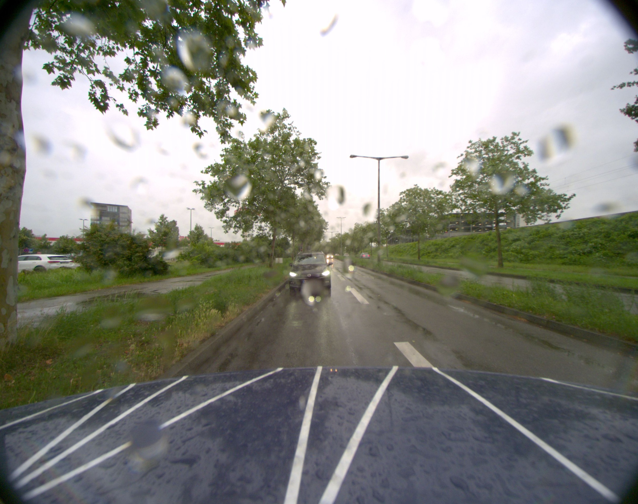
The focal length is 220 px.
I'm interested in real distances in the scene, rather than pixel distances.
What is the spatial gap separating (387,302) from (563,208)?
63.2ft

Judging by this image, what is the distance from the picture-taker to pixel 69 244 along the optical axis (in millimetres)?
52095

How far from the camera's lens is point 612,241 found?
859 inches

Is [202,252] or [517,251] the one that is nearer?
[202,252]

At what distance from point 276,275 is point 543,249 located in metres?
32.8

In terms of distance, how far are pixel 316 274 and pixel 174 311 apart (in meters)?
4.92

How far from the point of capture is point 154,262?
14.7 meters

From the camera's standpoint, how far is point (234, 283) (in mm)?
10591

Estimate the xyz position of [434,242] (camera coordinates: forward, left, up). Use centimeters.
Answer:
(5886, -3001, 312)

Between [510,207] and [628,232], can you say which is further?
[628,232]

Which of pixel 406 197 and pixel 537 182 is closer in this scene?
pixel 537 182

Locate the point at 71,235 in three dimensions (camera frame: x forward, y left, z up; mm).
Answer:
(53434, 59196, 4438)

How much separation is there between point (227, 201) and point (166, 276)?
21.8 feet

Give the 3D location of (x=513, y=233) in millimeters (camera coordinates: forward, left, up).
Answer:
(34882, -30120, 3207)

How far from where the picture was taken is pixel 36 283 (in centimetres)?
957

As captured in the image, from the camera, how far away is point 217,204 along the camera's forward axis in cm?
1636

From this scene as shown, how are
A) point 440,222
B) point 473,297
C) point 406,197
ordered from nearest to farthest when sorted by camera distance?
point 473,297
point 440,222
point 406,197

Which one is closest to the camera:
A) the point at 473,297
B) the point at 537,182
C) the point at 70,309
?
the point at 70,309

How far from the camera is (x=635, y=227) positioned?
2182 cm

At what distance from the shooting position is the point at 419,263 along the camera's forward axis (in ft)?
93.0

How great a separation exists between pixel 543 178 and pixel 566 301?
13.6m

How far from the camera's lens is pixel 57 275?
41.2ft

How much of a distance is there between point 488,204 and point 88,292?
2734 cm
